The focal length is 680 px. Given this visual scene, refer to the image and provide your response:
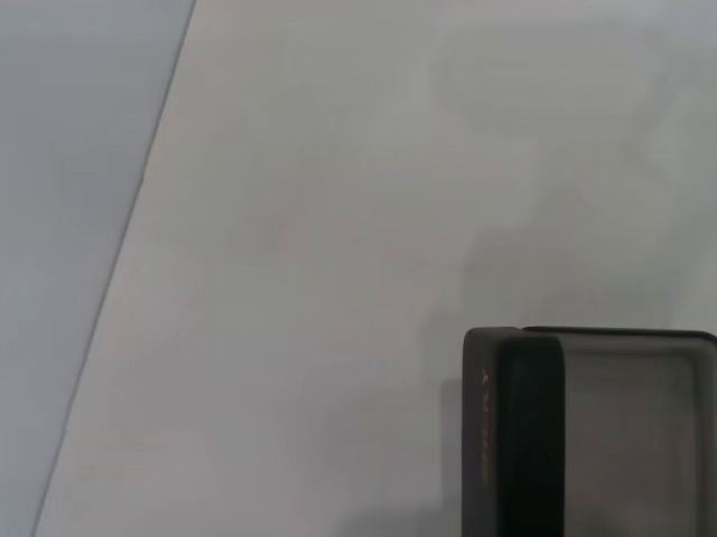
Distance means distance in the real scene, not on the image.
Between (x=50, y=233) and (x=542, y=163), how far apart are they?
0.873 feet

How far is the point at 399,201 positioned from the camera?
1.137ft

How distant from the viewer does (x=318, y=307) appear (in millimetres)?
348

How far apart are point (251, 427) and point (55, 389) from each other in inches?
4.97

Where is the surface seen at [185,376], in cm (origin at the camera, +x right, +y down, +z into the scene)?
(-8.9, 5.6, 36.8)

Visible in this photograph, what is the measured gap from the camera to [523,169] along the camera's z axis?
0.326m

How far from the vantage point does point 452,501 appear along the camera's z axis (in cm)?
29.5

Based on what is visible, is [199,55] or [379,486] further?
[199,55]

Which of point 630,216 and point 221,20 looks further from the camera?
point 221,20

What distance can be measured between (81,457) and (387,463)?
0.586ft

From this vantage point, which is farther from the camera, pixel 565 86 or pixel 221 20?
pixel 221 20

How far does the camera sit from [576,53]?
0.333 m

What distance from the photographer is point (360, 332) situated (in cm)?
33.4

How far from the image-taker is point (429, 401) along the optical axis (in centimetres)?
31.1

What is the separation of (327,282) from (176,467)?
0.404 feet

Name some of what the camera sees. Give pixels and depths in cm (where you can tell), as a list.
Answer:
- case [594,437]
- pale wall [67,168]: 38.9 cm

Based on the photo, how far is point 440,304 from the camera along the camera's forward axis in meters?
0.322

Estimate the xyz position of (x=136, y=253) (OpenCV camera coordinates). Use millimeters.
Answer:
(-127, -11, 405)
